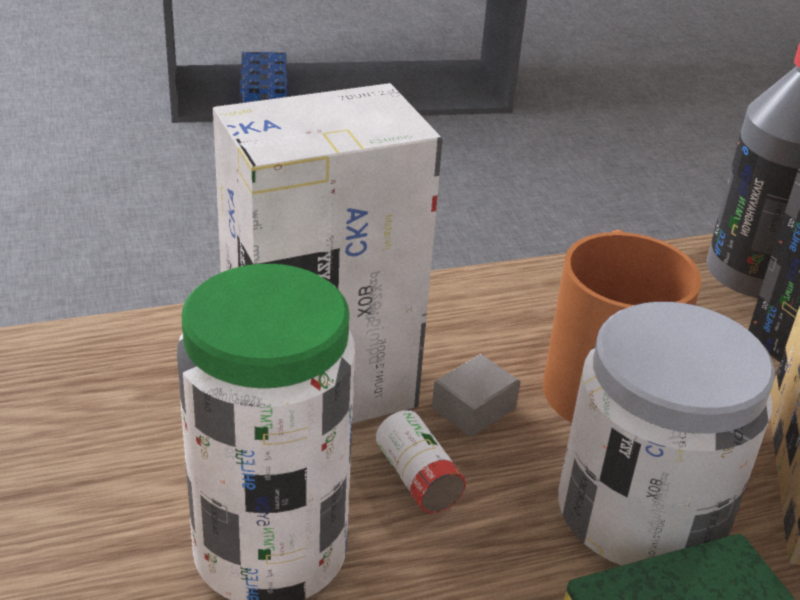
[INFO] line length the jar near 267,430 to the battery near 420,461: 13 cm
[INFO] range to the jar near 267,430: 42 cm
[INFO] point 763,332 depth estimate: 66 cm
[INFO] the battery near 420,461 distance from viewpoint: 54 cm
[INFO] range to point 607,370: 48 cm
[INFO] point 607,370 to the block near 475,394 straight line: 12 cm
